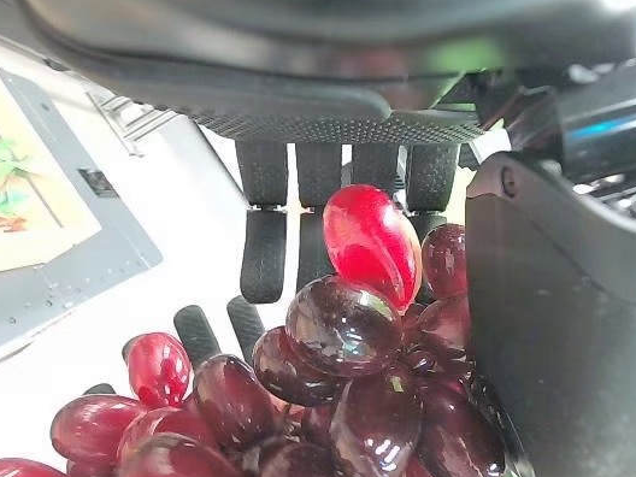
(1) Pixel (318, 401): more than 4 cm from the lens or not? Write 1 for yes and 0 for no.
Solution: 1
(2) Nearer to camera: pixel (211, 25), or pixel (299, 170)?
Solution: Between pixel (211, 25) and pixel (299, 170), the one more in the foreground is pixel (211, 25).
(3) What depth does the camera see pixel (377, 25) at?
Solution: Along the camera's viewing axis, pixel (377, 25) is 3.9 cm out.
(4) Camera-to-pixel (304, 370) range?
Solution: Measured from the camera, pixel (304, 370) is 7.3 cm away.
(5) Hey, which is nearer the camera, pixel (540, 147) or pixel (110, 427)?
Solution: Between pixel (540, 147) and pixel (110, 427), the lens is nearest to pixel (540, 147).
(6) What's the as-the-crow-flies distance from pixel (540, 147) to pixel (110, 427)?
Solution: The direct distance between pixel (540, 147) and pixel (110, 427) works out to 10.2 cm.
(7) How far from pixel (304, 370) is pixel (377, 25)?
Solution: The estimated distance from pixel (304, 370) to pixel (377, 25) is 6.1 cm.
